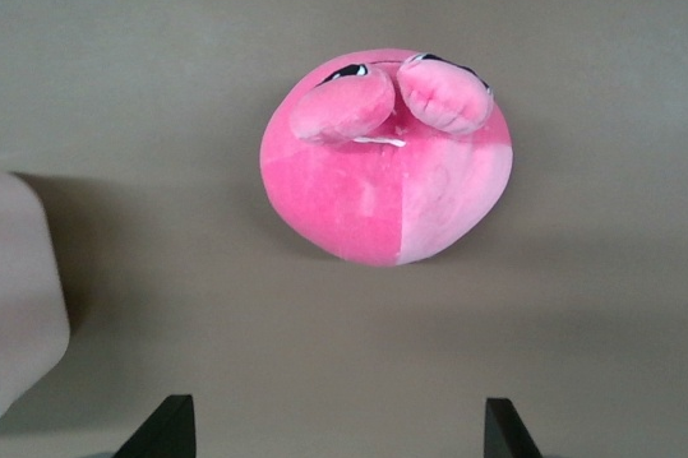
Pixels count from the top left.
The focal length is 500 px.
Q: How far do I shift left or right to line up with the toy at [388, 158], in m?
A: 0.018 m to the right
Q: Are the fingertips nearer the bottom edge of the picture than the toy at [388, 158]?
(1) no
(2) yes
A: 2
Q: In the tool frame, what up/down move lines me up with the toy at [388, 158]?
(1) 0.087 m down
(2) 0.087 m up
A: 2
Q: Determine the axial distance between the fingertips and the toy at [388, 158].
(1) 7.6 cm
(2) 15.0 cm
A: 2
